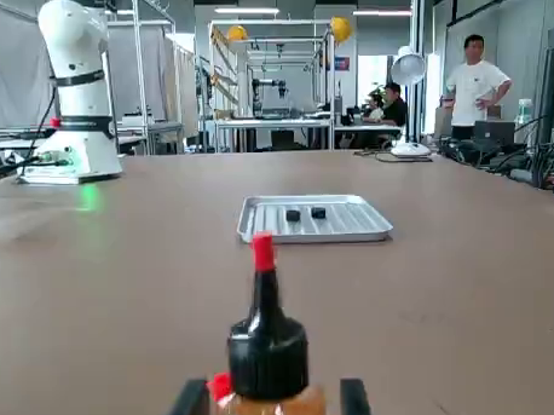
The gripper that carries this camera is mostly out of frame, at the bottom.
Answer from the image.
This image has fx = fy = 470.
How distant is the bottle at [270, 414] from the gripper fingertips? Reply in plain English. About 0.035 m.
